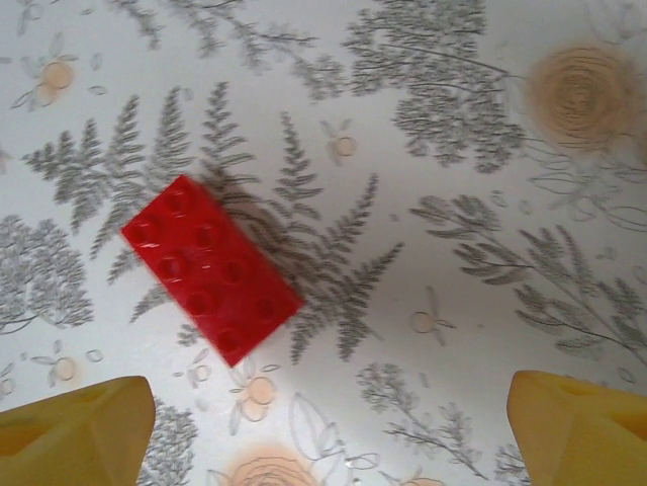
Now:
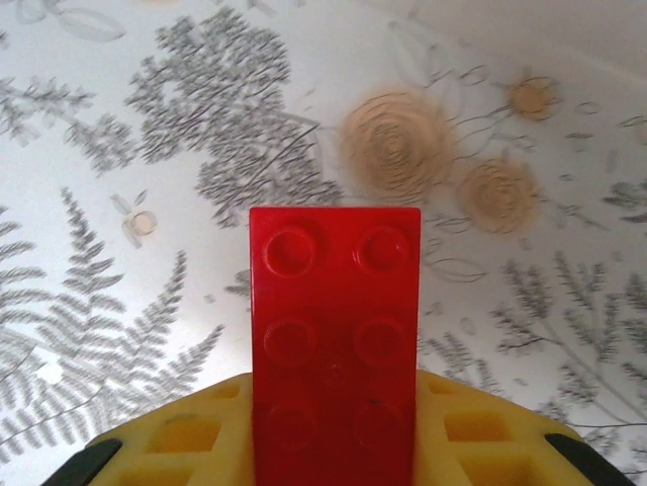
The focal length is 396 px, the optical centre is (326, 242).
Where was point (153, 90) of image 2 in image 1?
[366, 36]
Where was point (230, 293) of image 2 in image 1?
[413, 214]
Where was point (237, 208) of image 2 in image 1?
[427, 140]
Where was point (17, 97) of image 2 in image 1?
[258, 37]
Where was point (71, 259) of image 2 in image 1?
[282, 171]
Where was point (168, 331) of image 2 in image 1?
[355, 242]
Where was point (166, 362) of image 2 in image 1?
[349, 269]
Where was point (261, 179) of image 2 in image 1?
[451, 118]
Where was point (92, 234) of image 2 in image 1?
[302, 152]
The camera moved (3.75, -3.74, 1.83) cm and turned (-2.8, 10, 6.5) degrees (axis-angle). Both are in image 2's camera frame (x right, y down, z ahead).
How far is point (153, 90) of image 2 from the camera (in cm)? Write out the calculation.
In image 1: (366, 36)
Lens distortion: small
Without the rotation = (366, 36) rotated by (2.8, -10, -6.5) degrees = (272, 11)
Parallax in x = 272 - 153 = 119 px
Pixels from centre = 272 - 326 = -54 px
Depth = (focal length * move right - pixels from centre * move ahead) / parallax = (396 * 3.75 - (-54) * 1.83) / 119 = (1485 - (-98.82)) / 119 = 1583.82 / 119 = 13.3 cm
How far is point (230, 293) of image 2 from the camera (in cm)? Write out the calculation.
In image 1: (413, 214)
Lens distortion: small
Without the rotation = (413, 214) rotated by (2.8, -10, -6.5) degrees = (338, 190)
Parallax in x = 338 - 230 = 108 px
Pixels from centre = 338 - 326 = 12 px
Depth = (focal length * move right - pixels from centre * move ahead) / parallax = (396 * 3.75 - 12 * 1.83) / 108 = (1485 - 21.96) / 108 = 1463.04 / 108 = 13.5 cm
